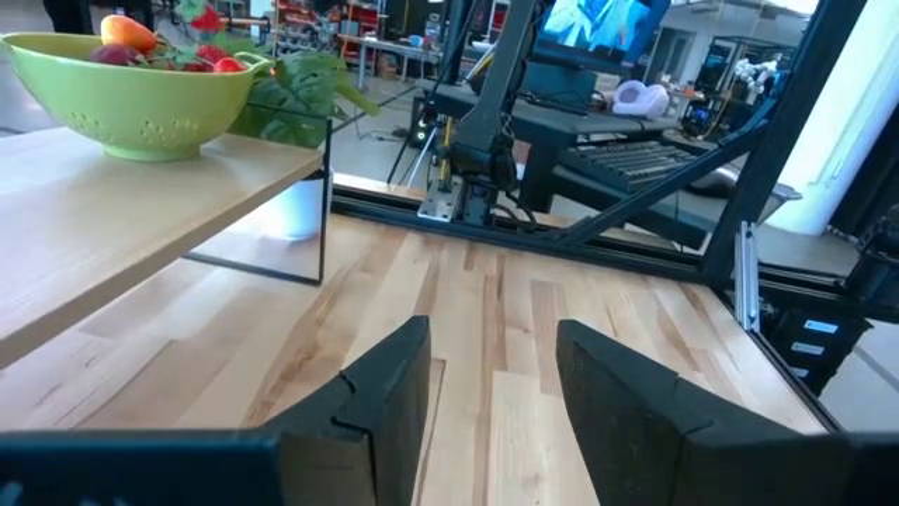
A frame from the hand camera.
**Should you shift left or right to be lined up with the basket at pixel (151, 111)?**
Left

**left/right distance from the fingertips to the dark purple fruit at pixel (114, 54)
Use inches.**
10.3 inches to the left

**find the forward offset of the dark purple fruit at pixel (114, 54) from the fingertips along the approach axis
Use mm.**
267 millimetres

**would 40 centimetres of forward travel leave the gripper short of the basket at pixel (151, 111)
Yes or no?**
No

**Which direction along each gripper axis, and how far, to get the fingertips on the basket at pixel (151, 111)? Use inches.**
8.2 inches to the left, 1.7 inches up and 8.4 inches forward

